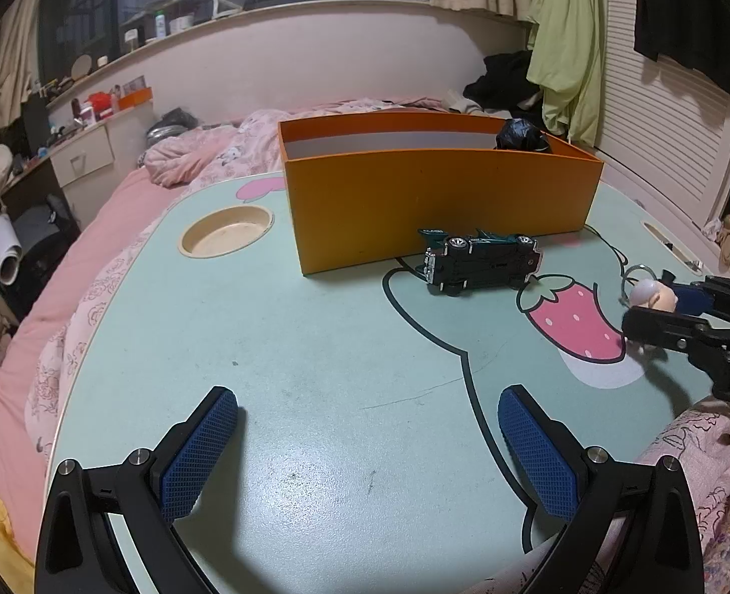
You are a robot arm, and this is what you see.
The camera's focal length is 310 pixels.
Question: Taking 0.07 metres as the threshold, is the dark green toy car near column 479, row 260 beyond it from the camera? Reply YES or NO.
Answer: YES.

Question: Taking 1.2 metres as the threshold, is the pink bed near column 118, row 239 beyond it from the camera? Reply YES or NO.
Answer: NO.

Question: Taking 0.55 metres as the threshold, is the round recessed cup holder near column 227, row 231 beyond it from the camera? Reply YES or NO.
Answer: NO.

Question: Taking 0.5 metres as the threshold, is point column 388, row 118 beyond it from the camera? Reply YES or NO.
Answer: NO.

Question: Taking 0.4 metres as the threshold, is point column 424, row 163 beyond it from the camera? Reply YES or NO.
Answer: NO.

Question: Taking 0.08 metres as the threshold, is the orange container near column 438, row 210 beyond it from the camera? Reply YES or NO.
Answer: YES.

